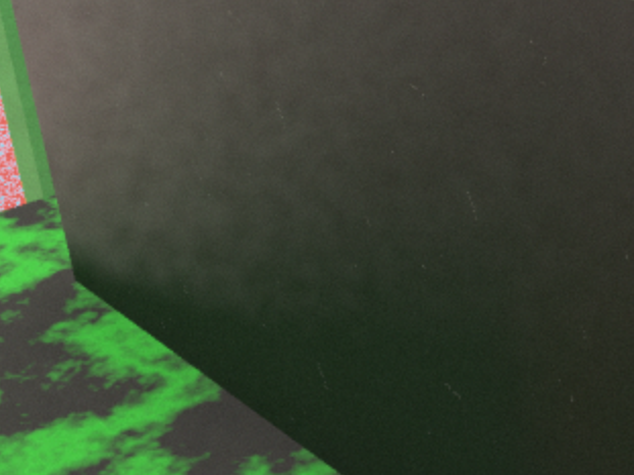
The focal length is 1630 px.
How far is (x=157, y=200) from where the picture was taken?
65.7cm

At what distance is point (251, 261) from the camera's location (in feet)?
1.978

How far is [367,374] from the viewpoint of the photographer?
55.6 centimetres

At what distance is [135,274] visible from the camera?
0.707m
